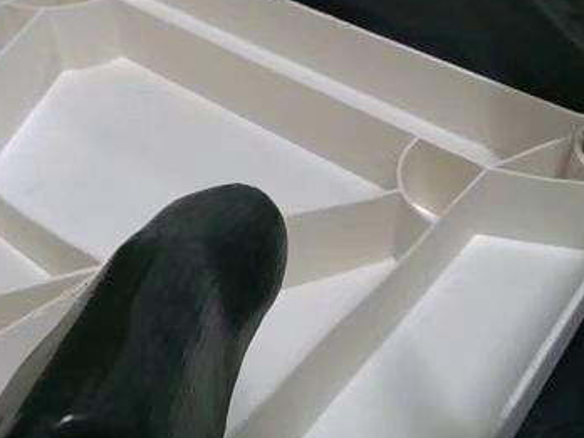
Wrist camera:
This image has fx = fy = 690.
How far from pixel (51, 116) is pixel (220, 324)?
A. 25.2 centimeters
B. 10.9 centimeters
C. 38.3 centimeters
D. 16.6 centimeters
A
how far is pixel (318, 141) from pixel (297, 62) in real life
A. 9.6 centimeters
B. 5.6 centimeters
C. 3.2 centimeters
B
Let me know the depth of pixel (297, 62).
A. 18.9 centimeters
B. 31.8 centimeters
B
What's the spatial distance between pixel (578, 220) and pixel (153, 113)?
A. 10.1 centimeters
B. 18.5 centimeters
B
